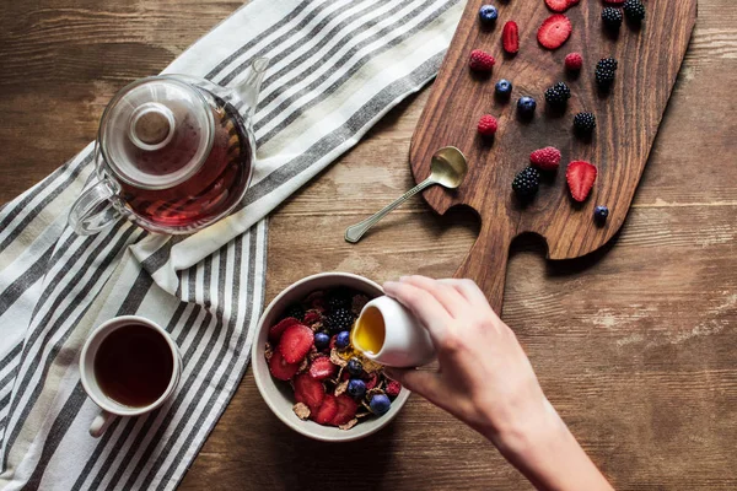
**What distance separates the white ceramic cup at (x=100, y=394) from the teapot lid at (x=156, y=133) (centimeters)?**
Around 23.6 cm

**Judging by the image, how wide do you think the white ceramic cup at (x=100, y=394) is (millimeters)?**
Around 84 mm

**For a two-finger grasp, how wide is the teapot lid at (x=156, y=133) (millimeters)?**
Around 93 mm

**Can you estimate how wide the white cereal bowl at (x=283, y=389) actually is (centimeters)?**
Around 13.9 cm

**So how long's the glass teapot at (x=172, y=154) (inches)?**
Around 8.1 in

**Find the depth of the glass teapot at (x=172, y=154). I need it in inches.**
Around 34.9 in

